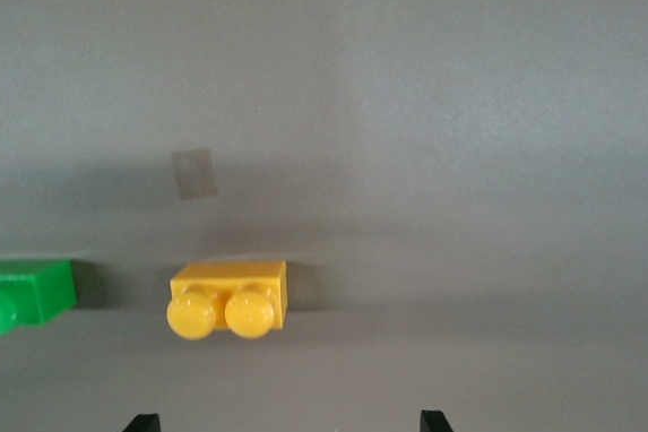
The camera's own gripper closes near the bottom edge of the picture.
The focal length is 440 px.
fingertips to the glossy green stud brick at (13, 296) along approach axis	3.0 inches
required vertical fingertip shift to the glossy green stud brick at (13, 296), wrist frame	Up 1.3 inches
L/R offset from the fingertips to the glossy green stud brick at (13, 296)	Left 6.2 inches
